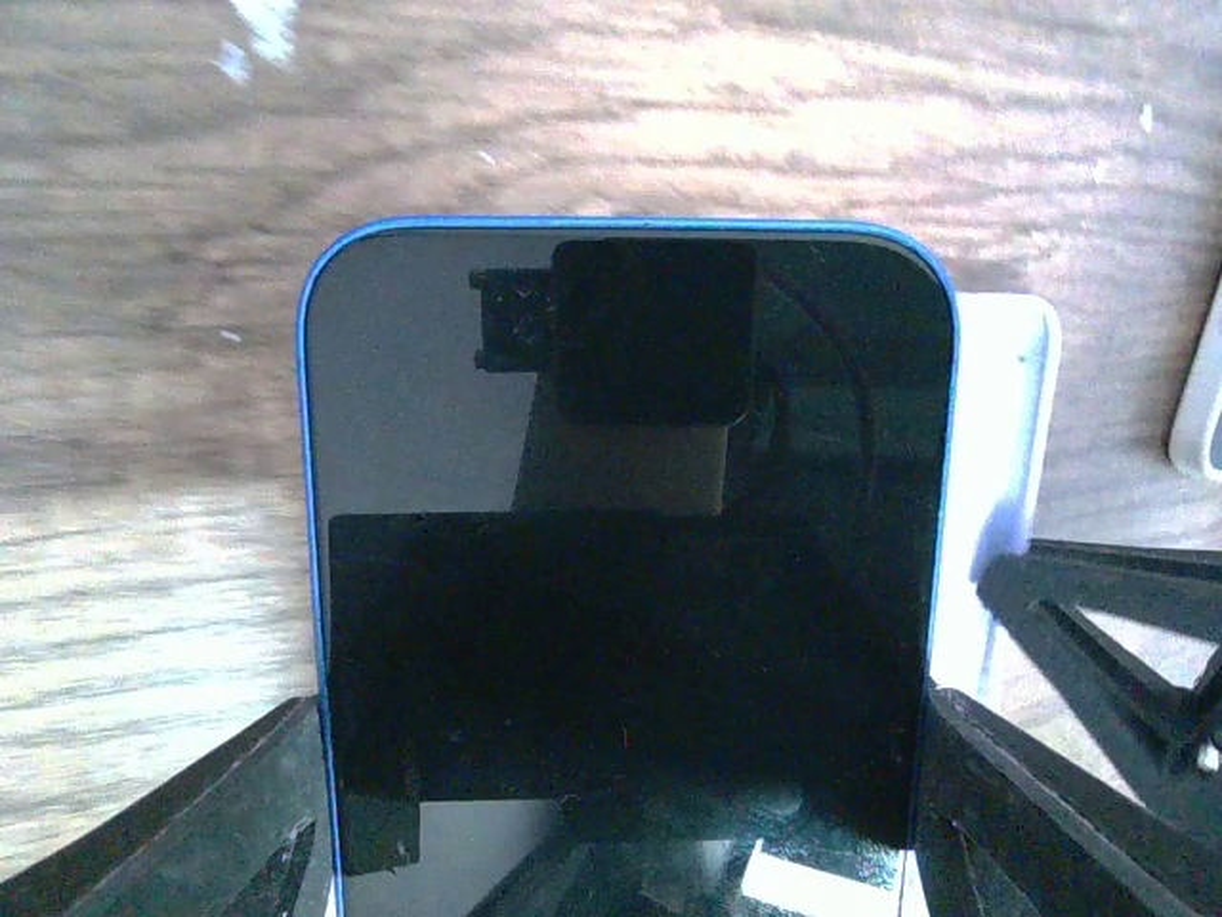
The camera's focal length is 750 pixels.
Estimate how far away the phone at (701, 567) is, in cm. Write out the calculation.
Actual size: about 7.1 cm
Edge pixels: (312, 567), (936, 567)
Apparent size = 936 - 312 = 624 px
Depth = focal length * actual size / apparent size = 750 * 7.1 / 624 = 8.5 cm
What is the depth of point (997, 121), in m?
0.184
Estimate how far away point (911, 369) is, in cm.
8.0
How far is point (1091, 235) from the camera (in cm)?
21.0
